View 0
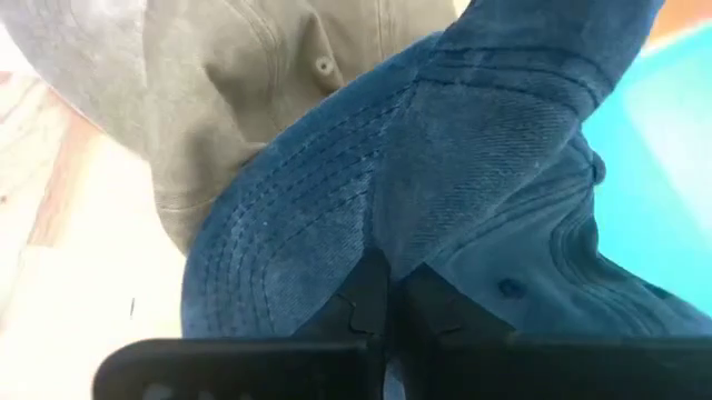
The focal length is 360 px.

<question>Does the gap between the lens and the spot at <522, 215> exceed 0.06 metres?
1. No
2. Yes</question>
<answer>2</answer>
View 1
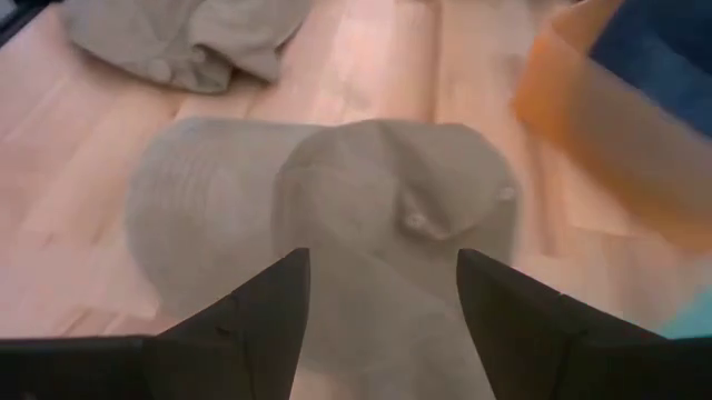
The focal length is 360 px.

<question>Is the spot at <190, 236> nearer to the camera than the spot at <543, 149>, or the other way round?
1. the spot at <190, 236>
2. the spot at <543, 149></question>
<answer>1</answer>
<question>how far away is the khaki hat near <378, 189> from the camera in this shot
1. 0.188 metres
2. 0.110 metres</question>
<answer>1</answer>
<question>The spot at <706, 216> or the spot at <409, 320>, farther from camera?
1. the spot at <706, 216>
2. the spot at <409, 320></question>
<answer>1</answer>
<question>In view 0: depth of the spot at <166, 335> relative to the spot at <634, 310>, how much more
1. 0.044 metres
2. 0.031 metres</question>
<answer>1</answer>
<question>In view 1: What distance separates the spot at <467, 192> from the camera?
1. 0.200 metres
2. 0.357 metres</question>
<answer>1</answer>
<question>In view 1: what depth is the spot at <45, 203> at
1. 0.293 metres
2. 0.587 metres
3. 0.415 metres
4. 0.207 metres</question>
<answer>4</answer>
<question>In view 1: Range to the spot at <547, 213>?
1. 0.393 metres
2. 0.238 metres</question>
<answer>2</answer>
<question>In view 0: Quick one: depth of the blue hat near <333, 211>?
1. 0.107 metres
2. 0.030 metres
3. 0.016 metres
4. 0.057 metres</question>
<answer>1</answer>
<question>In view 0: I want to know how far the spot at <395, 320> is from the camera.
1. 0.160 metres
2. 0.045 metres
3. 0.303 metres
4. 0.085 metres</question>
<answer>4</answer>
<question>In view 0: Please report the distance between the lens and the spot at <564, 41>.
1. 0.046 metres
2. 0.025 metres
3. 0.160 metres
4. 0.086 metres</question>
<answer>4</answer>
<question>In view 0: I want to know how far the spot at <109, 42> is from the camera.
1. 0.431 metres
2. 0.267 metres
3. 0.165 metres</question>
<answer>3</answer>
